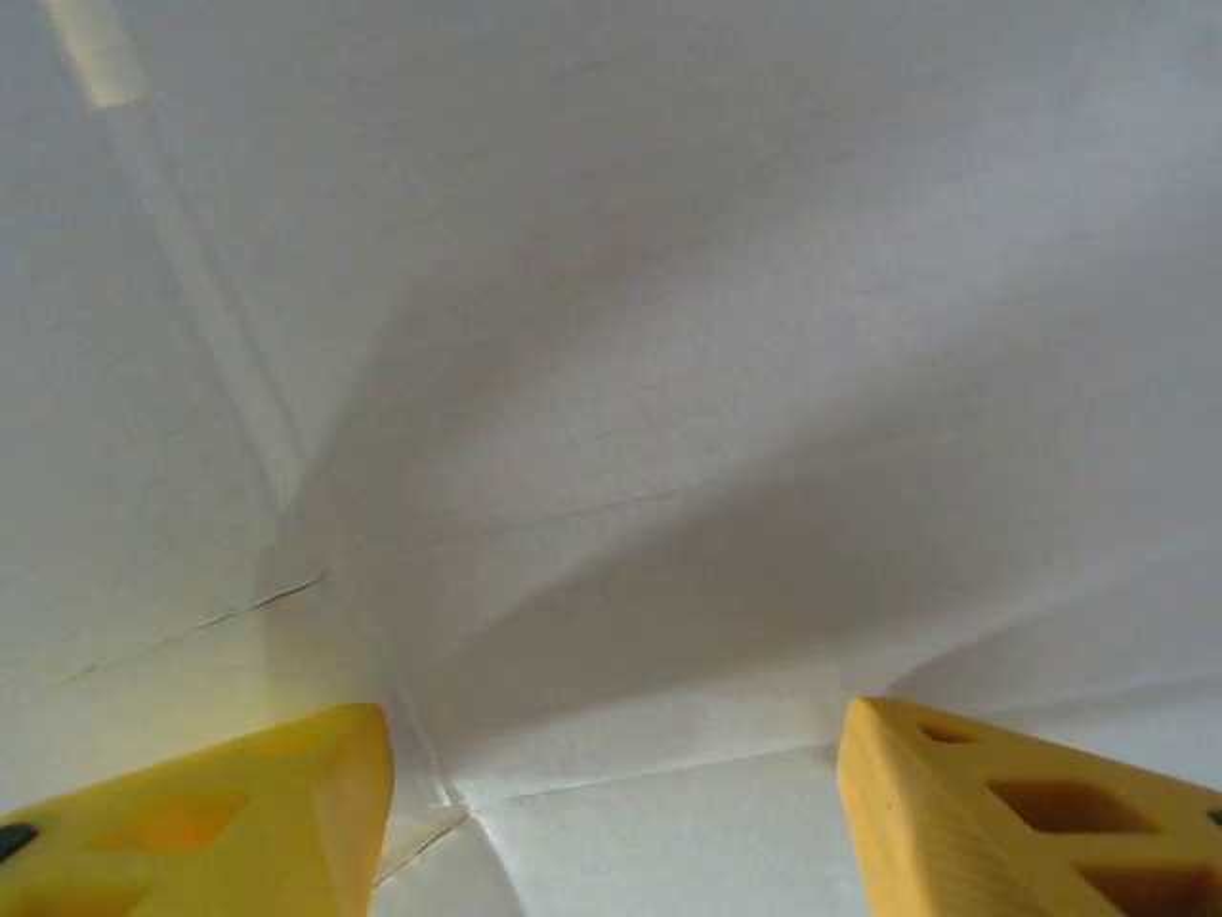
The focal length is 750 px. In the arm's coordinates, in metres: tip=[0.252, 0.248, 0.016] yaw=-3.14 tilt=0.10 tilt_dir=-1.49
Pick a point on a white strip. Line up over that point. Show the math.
White strip: pixel (96, 42)
Where the gripper would land: (614, 726)
Error right in the picture ≈ -0.047 m
Error up in the picture ≈ 0.078 m
Picture right, in the arm's axes = (cos(yaw), sin(yaw)) = (cos(-3.14), sin(-3.14)) = (-1.000, -0.002)
Picture up, in the arm's axes = (-sin(yaw), cos(yaw)) = (0.002, -1.000)
Move = error right * picture right + error up * picture up = -0.047 * (-1.000, -0.002) + 0.078 * (0.002, -1.000) = (0.047, -0.078) m
New position = tip + move = (0.252, 0.248) + (0.047, -0.078) = (0.299, 0.170) m
Distance to move = sqrt(0.047^2 + (-0.078)^2) = 0.091 m
Lined up already (within 0.02 m)? 0.091 >= 0.02, so no
